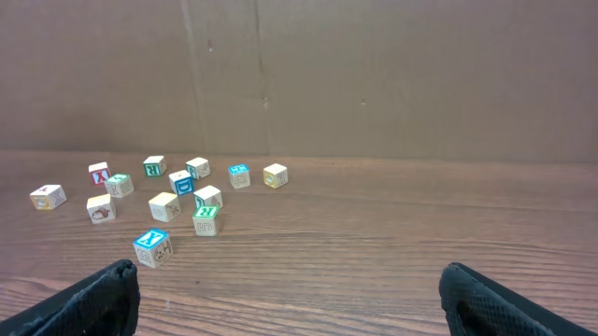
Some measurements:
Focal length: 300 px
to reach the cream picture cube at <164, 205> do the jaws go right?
No.

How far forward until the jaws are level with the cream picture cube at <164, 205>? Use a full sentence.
In the gripper's forward direction, the gap from the tips to the cream picture cube at <164, 205> measures 29.7 cm.

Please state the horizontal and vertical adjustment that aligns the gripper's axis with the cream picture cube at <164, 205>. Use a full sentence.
The sideways and vertical offset from the gripper's axis to the cream picture cube at <164, 205> is 19.0 cm to the left and 15.9 cm down.

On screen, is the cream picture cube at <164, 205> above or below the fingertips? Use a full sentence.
The cream picture cube at <164, 205> appears above the fingertips in the frame.

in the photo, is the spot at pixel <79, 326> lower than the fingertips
Yes.

